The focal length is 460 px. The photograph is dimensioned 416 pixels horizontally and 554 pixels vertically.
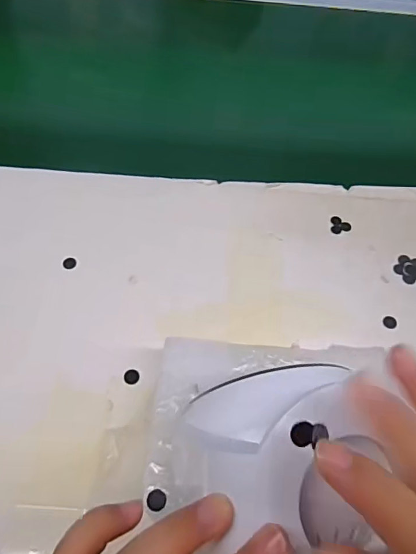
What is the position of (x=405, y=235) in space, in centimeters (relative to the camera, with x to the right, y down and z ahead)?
(17.6, -3.8, 40.7)

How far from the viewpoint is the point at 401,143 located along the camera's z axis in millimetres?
1044

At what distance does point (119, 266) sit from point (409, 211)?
26.5 centimetres

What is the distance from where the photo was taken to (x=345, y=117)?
1.11 meters

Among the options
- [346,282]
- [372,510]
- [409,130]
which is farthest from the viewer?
[409,130]

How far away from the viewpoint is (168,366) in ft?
0.98

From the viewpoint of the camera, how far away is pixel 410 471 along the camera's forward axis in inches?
6.32

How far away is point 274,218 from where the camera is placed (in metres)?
0.41

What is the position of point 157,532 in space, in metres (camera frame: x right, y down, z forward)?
(-0.018, 0.090, 0.179)

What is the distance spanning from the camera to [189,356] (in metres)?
0.30

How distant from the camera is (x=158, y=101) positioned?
1167mm

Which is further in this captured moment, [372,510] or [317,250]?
[317,250]

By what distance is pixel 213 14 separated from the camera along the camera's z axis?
1.09m

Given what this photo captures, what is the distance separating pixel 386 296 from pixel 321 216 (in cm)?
9.0

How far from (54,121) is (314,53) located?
0.66 metres

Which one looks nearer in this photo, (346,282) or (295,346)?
(295,346)

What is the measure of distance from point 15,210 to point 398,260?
328 mm

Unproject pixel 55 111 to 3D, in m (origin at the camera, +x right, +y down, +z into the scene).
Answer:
(-0.359, -0.393, 1.053)

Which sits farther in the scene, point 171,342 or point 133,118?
point 133,118

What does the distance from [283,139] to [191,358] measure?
39.25 inches

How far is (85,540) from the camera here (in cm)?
19.3

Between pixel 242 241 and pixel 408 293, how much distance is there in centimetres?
14.2

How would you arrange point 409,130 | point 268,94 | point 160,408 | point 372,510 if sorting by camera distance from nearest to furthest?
point 372,510, point 160,408, point 409,130, point 268,94
